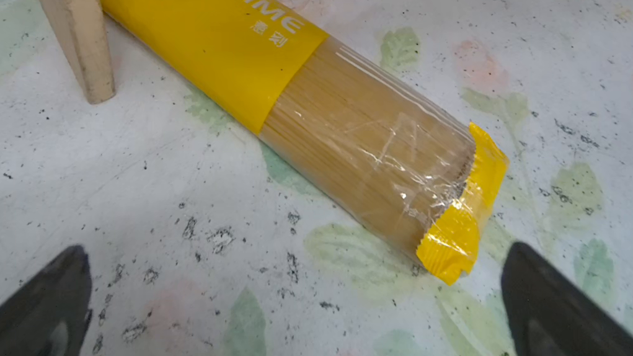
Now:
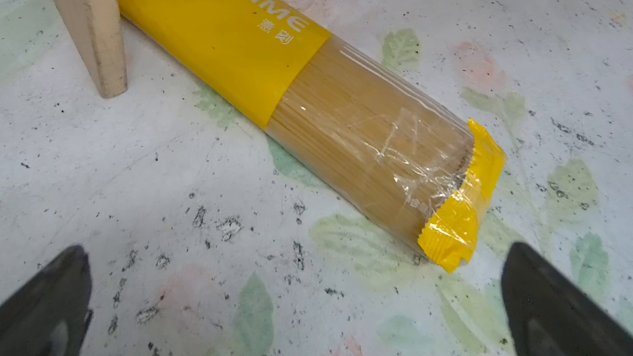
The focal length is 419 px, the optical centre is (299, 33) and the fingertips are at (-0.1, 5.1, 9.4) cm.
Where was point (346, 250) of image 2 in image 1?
[342, 261]
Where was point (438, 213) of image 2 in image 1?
[437, 222]
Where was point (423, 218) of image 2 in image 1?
[422, 227]
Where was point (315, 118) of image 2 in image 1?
[310, 124]
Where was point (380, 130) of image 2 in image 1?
[378, 136]
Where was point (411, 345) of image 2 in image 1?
out of view
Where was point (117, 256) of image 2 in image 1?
[103, 271]
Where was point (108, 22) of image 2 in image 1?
[91, 26]
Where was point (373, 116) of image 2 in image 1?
[370, 122]
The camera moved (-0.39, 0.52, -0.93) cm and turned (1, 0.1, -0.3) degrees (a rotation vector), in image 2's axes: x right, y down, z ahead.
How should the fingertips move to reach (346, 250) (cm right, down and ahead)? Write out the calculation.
Same point in image 1: (342, 261)
Lens distortion: small
Without the rotation = (342, 261) rotated by (-1, -0.1, 0.3) degrees = (340, 271)
Parallax in y = 271 - 250 = 21 px
Pixels from centre = 271 - 33 = 238 px
Depth = (focal length * move down - pixels from centre * move ahead) / parallax = (419 * 0.52 - 238 * (-0.93)) / 21 = (217.88 - (-221.34)) / 21 = 439.22 / 21 = 20.9 cm
Right of the camera ~ 2.4 cm
Down from the camera ~ 10.1 cm
Offset = (right, down, depth) - fingertips = (2.4, 10.1, 20.9) - (-0.1, 5.1, 9.4) = (2.5, 5.0, 11.5) cm
Between the fingers? no
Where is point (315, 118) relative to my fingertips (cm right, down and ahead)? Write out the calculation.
Same point in image 1: (310, 124)
Lens distortion: small
Without the rotation = (310, 124) rotated by (-1, -0.1, 0.3) degrees = (309, 132)
Parallax in y = 132 - 118 = 14 px
Pixels from centre = 132 - 33 = 99 px
Depth = (focal length * move down - pixels from centre * move ahead) / parallax = (419 * 0.52 - 99 * (-0.93)) / 14 = (217.88 - (-92.07)) / 14 = 309.95 / 14 = 22.1 cm
Right of the camera ~ 0.9 cm
Down from the camera ~ 4.2 cm
Offset = (right, down, depth) - fingertips = (0.9, 4.2, 22.1) - (-0.1, 5.1, 9.4) = (1.0, -0.9, 12.7) cm
Between the fingers? no
